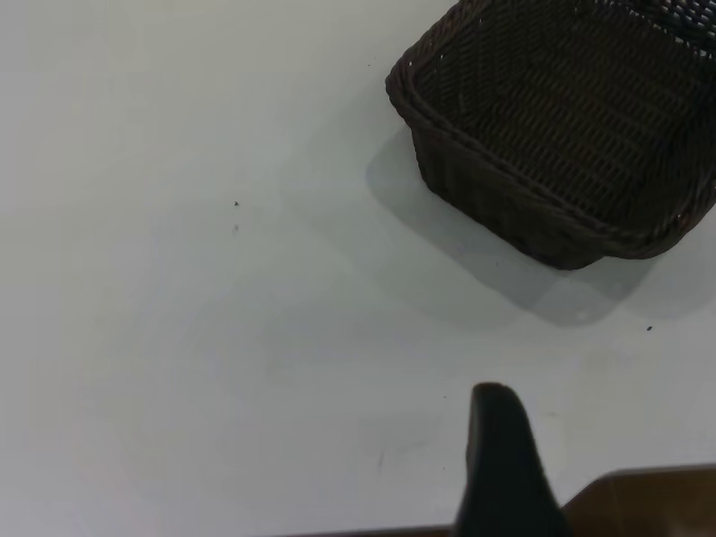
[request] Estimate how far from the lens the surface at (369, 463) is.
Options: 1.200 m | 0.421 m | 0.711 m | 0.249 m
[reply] 0.421 m
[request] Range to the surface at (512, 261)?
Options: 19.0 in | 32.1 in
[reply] 19.0 in
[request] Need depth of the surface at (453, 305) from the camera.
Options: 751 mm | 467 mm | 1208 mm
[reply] 467 mm
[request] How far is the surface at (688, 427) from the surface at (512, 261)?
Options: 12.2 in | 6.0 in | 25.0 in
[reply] 6.0 in
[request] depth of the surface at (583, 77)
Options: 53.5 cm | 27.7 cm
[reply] 53.5 cm
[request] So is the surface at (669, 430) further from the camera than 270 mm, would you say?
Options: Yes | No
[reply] Yes
